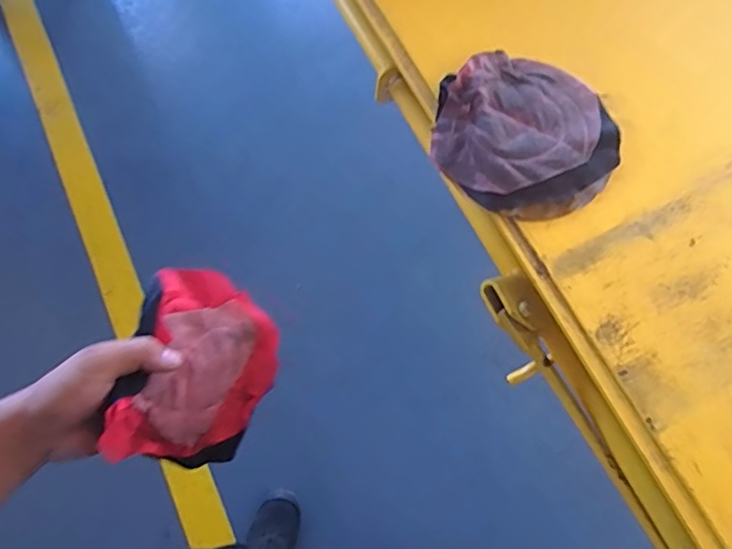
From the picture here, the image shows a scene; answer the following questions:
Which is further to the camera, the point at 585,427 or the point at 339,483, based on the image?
the point at 339,483

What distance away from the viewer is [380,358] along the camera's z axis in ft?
4.79

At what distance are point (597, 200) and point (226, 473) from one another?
1216 mm

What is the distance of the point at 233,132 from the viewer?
2.04 metres

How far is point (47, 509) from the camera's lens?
111.5 cm

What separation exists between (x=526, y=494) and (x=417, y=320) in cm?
53.3

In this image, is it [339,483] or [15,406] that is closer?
[15,406]

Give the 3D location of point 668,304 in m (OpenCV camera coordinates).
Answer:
(0.247, 0.025, 0.453)

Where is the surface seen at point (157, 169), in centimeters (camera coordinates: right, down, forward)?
(-77.3, -38.9, 205.0)

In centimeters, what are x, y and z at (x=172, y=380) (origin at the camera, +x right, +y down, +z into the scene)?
(-15.6, 8.6, 44.6)

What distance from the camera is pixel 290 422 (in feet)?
4.73

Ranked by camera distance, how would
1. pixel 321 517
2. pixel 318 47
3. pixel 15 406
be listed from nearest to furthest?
pixel 15 406, pixel 321 517, pixel 318 47

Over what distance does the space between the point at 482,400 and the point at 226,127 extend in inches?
52.45

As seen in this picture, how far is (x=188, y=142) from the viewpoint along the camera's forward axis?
6.720 ft

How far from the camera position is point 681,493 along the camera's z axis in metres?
0.41

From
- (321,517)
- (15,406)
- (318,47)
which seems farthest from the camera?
(318,47)

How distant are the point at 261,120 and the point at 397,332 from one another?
1.01m

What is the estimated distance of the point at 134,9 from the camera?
1.95 m

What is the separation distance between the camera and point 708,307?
0.45 m

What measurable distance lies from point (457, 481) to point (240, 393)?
109.0cm

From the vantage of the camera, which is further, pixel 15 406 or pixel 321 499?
pixel 321 499

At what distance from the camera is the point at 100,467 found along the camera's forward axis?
1.16m

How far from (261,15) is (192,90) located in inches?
14.33
